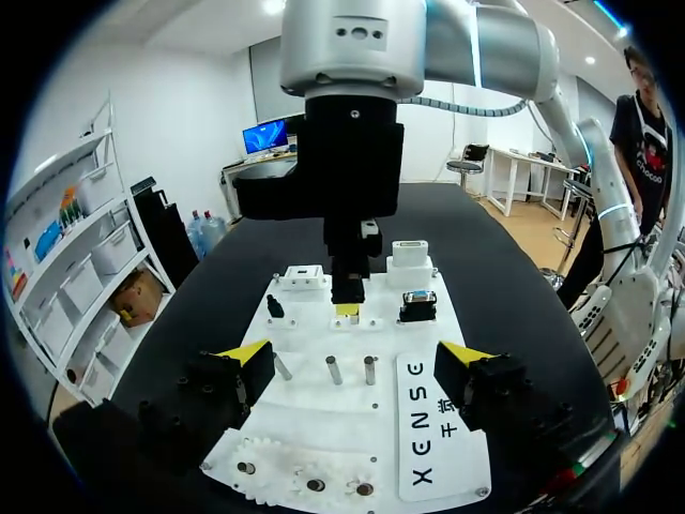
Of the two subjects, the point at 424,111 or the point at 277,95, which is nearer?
the point at 424,111

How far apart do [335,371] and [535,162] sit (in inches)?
105.36

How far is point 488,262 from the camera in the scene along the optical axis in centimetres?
32.5

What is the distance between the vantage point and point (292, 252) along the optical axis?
1.358 feet

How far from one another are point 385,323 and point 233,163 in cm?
303.1

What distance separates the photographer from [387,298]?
0.28 m

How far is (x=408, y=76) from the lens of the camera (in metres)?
0.09

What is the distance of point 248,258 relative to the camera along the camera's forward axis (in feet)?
1.35

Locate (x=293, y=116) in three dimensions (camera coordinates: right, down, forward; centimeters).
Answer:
(-85.0, -208.8, 267.2)

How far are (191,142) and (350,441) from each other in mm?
2677

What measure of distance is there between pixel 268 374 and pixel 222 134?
303.5 cm

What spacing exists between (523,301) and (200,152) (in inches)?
109.67

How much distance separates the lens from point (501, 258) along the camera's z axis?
0.33m

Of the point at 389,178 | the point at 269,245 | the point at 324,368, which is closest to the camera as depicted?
the point at 389,178

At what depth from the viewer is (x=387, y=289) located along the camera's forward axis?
294 millimetres

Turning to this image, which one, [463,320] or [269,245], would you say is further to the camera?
[269,245]

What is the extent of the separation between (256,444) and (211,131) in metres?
2.92

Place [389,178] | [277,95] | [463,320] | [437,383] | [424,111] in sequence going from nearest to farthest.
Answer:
[389,178] → [437,383] → [463,320] → [424,111] → [277,95]

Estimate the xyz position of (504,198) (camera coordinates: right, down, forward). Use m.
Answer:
(1.924, -0.801, 2.316)

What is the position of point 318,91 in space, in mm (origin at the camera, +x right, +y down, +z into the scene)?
(-20, -100, 104)

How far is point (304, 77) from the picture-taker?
0.308 feet

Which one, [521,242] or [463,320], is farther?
[521,242]

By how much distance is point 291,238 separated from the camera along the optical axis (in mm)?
464
